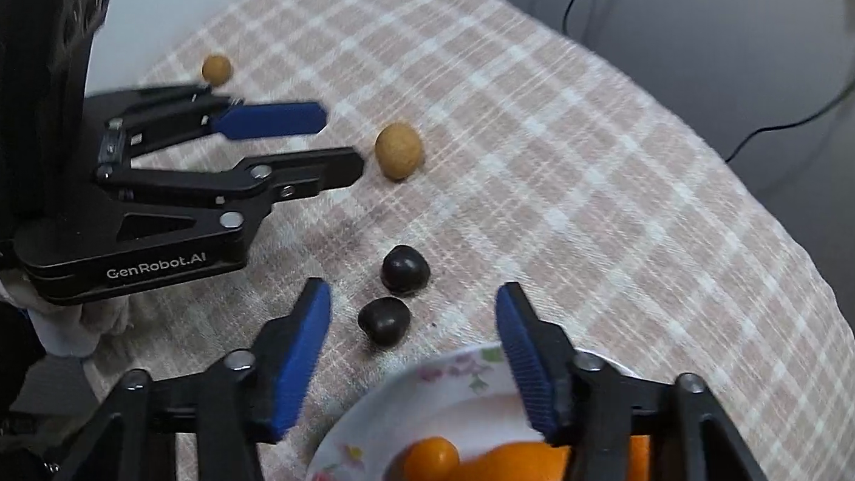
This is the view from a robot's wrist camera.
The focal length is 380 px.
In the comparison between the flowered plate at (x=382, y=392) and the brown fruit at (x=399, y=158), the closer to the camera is the flowered plate.
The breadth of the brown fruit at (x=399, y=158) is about 3 centimeters.
